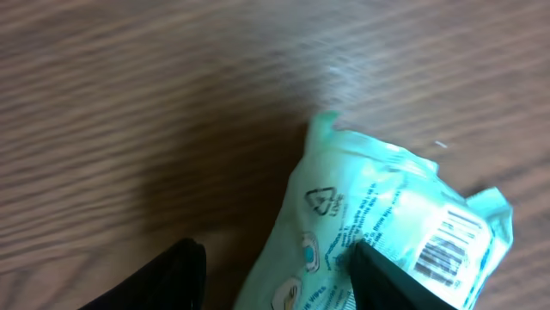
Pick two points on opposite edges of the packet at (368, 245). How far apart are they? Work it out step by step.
Physical size ≈ 7.1 cm
Endpoints: (281, 209), (479, 292)
Size in the image = √((479 - 281)² + (292 - 209)²) = 215 px
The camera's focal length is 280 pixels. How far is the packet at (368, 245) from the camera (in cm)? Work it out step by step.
Distance from the camera = focal length · physical size / size in the image = 280 · 7.1 / 215 = 9.2 cm
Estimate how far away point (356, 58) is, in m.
0.104
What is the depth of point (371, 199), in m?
0.087
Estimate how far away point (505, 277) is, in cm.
11.2
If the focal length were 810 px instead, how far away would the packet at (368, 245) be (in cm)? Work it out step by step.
Distance from the camera = focal length · physical size / size in the image = 810 · 7.1 / 215 = 26.7 cm
